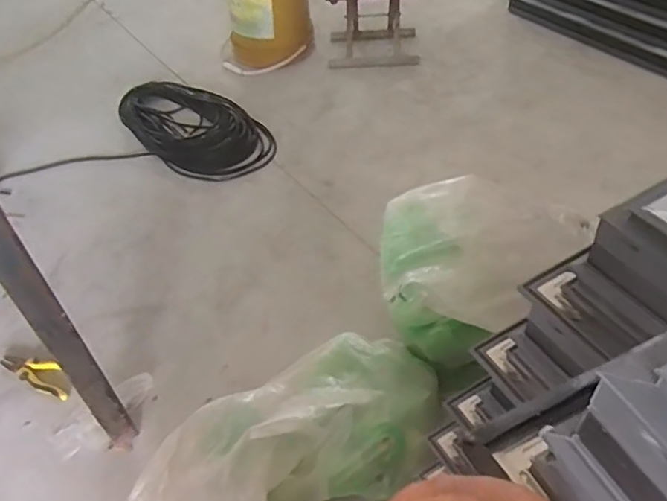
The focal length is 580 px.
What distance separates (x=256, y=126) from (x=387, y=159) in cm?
40.0

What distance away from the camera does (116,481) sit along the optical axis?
40.16 inches

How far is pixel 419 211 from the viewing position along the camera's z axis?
1.070 metres

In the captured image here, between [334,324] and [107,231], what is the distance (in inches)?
26.03

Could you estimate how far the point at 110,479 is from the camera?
1024mm

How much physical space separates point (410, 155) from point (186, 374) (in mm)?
894

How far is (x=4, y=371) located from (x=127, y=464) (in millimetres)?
379

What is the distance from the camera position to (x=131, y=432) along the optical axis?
106.8cm

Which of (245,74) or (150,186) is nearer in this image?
(150,186)

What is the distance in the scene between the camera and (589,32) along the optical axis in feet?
6.402

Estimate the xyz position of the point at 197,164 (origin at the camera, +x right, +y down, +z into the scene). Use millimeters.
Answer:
(-388, -244, 1635)

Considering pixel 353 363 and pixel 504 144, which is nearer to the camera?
pixel 353 363

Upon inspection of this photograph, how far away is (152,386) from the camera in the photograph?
1141 millimetres

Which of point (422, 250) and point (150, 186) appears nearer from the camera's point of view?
point (422, 250)

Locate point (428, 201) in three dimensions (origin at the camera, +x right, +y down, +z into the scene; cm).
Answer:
(17.4, -9.0, 106.5)

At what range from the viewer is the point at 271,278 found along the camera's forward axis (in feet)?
4.351

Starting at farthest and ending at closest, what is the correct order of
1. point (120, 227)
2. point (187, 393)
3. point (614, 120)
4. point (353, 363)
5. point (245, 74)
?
1. point (245, 74)
2. point (614, 120)
3. point (120, 227)
4. point (187, 393)
5. point (353, 363)

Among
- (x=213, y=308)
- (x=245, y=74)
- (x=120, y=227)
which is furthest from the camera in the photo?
(x=245, y=74)

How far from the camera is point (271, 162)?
5.379 ft

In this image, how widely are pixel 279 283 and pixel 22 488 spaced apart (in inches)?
24.59

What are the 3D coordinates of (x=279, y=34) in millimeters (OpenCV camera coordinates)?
(-183, -726, 1934)

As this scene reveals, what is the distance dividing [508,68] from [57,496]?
5.788ft

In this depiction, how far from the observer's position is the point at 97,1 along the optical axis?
7.788ft
